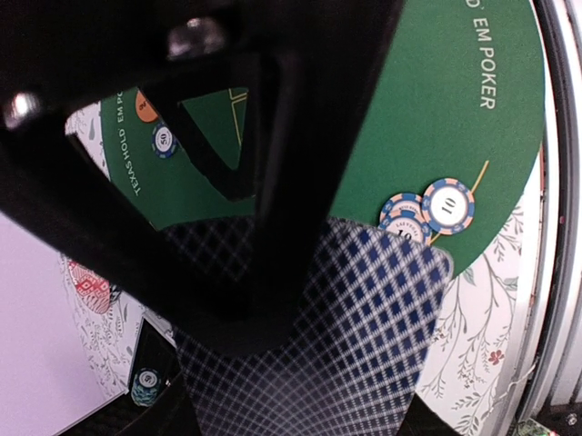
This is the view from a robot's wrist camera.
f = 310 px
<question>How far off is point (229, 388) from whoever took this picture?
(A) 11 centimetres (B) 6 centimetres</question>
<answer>B</answer>
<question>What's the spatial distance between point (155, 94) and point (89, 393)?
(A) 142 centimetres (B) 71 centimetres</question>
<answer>B</answer>
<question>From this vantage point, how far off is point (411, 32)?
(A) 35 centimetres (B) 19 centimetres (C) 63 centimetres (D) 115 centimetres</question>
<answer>B</answer>
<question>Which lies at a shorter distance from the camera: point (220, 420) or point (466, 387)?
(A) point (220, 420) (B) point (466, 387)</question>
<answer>A</answer>
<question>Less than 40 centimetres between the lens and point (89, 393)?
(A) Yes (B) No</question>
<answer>B</answer>
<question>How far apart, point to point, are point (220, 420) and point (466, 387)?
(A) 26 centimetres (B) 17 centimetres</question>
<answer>A</answer>
